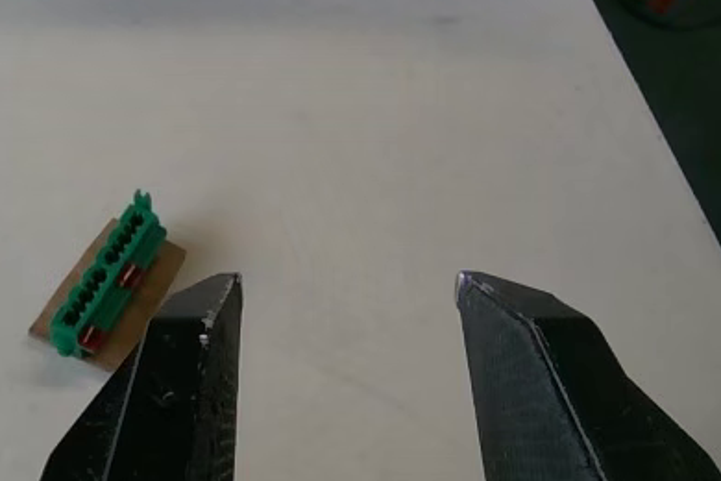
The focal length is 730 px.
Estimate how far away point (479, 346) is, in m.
0.092
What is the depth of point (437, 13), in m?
0.293
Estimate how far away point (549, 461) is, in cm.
7.0
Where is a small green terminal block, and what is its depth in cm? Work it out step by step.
Pixel: (87, 317)
Endpoints: (62, 354), (155, 214)
Apparent size = √((155 − 62)² + (354 − 214)²) = 168 px
Actual size ≈ 4.6 cm
Distance from the camera = focal length × actual size ÷ apparent size = 730 × 4.6 ÷ 168 = 20.0 cm
